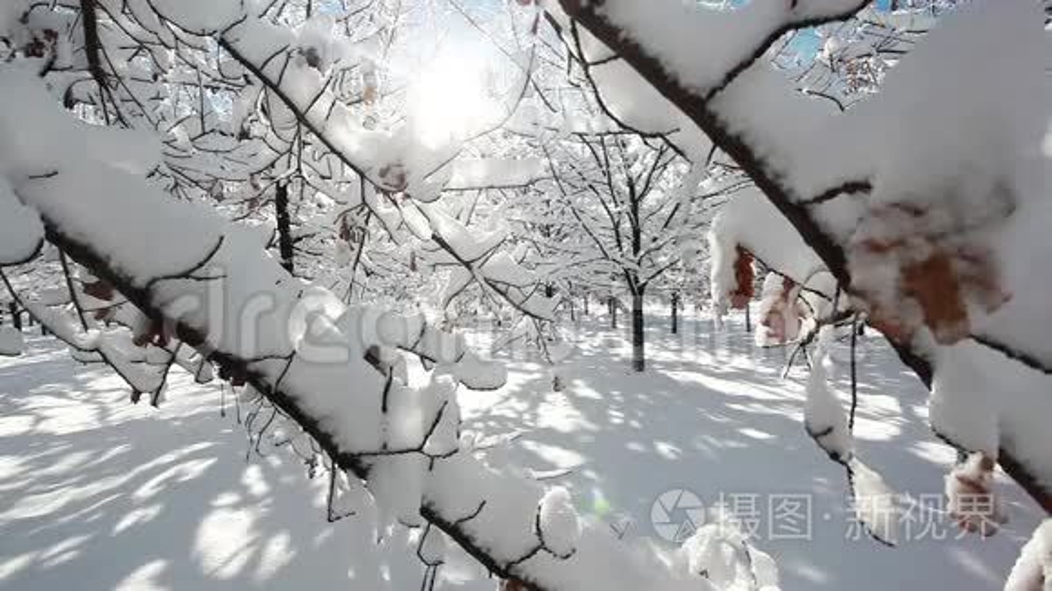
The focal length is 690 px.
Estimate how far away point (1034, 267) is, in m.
0.48
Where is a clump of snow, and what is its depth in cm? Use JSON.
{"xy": [826, 412], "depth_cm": 67.3}
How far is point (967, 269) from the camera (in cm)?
49.9
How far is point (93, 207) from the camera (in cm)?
80.6
